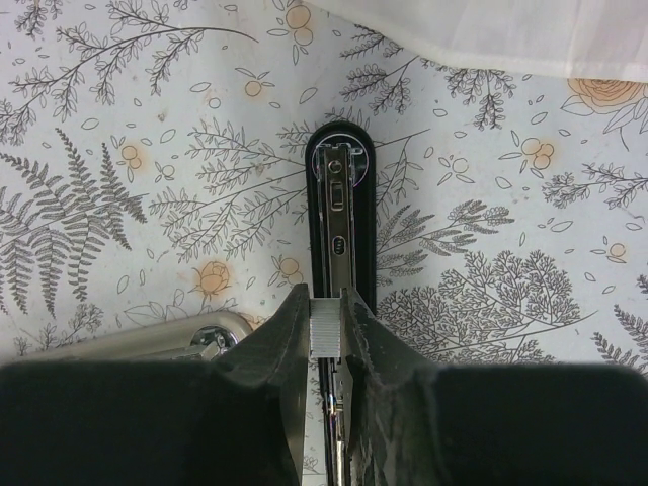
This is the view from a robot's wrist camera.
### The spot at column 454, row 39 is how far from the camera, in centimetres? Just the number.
19.4

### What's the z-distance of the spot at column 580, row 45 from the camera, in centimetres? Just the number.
18.7

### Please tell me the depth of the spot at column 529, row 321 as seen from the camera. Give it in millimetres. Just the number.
216

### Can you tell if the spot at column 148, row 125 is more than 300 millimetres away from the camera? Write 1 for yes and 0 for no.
0

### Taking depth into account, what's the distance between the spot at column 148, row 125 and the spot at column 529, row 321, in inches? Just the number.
9.2

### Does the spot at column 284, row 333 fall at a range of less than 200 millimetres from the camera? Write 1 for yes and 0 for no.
1

